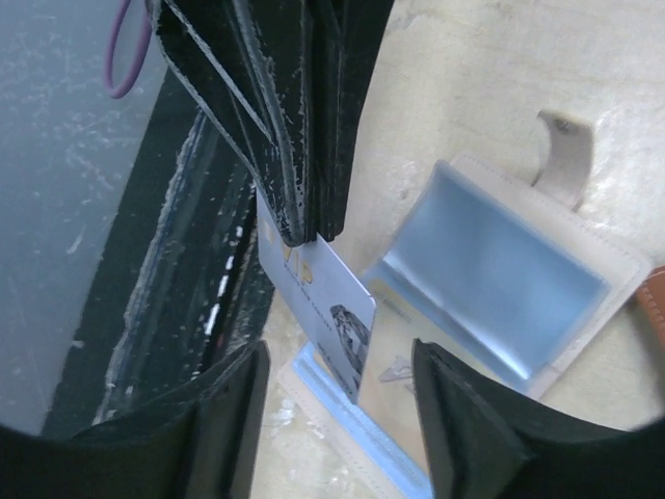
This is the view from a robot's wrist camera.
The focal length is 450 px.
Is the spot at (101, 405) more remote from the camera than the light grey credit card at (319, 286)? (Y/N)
Y.

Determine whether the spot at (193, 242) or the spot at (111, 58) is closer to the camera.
The spot at (193, 242).

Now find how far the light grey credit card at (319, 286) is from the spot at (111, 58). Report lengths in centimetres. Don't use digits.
Thirty-two centimetres.

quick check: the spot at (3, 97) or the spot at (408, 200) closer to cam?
The spot at (408, 200).

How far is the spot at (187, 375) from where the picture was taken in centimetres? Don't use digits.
Twenty-eight centimetres.

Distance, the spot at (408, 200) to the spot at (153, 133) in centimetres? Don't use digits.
Twenty centimetres.

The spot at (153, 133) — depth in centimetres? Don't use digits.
Thirty-three centimetres.

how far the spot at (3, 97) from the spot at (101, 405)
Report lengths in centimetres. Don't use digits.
Thirty-two centimetres.

